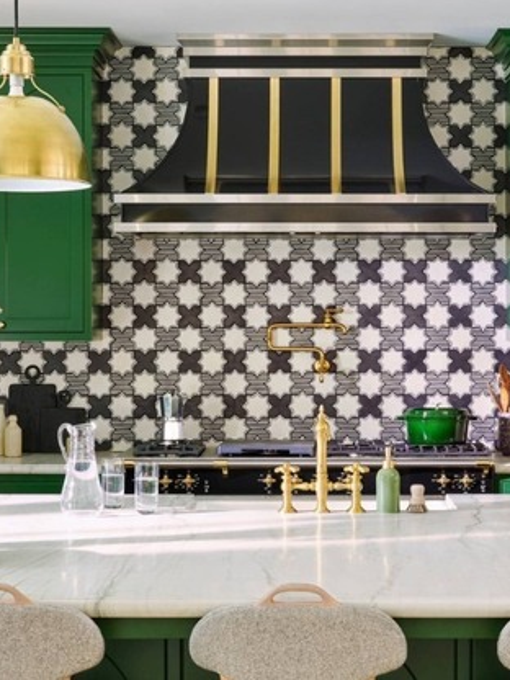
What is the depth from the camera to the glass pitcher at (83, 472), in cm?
379.5
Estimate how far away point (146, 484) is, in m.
3.81
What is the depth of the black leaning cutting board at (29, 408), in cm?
600.8
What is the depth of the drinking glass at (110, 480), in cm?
384.8
